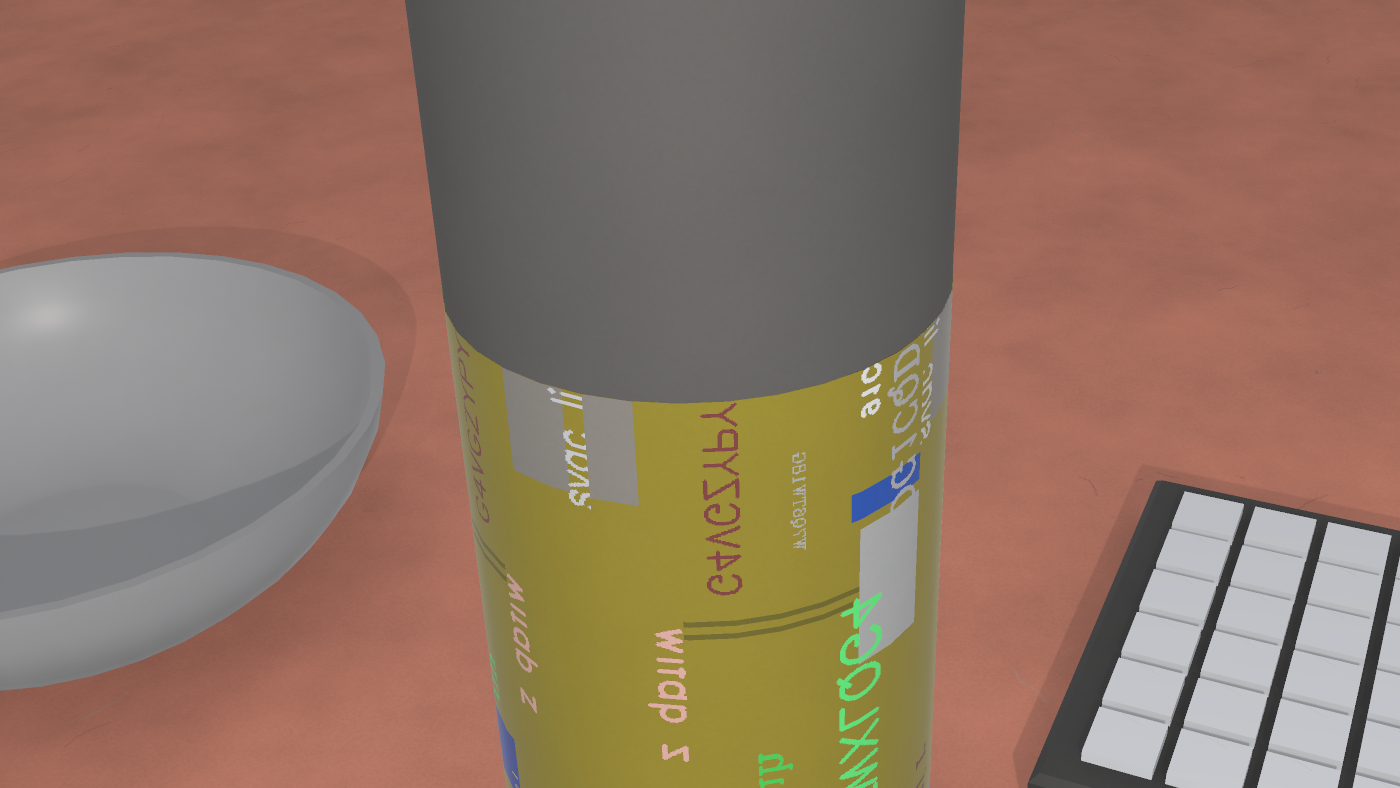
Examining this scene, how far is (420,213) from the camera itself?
68.4 cm

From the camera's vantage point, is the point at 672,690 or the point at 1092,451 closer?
the point at 672,690

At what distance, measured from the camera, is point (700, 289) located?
250 mm

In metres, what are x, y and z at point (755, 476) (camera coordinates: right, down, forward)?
(0.009, 0.013, 0.268)

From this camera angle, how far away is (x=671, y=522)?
27.2 centimetres

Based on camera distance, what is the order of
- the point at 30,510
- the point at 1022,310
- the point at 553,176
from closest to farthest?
1. the point at 553,176
2. the point at 30,510
3. the point at 1022,310

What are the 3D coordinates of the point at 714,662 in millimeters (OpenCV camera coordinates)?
(2, 45, 287)

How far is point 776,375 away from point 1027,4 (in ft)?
2.160

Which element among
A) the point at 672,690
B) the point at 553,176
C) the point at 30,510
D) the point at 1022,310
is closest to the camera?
the point at 553,176

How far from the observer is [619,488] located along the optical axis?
0.271 meters

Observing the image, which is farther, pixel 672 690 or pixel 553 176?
pixel 672 690

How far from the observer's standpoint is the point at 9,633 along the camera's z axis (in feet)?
1.270

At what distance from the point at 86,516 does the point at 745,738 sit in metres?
0.282

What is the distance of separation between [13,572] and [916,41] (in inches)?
13.42

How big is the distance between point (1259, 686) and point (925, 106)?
21.3cm

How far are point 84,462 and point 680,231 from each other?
0.341 metres

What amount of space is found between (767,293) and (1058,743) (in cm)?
18.7

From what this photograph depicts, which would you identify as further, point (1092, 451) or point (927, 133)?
point (1092, 451)

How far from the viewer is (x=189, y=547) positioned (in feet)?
1.607

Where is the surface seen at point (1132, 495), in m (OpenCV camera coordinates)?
(0.127, 0.030, 0.502)

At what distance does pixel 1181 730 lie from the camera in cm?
39.3

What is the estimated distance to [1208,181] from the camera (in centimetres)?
68.3

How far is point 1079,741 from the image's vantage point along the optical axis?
396 mm
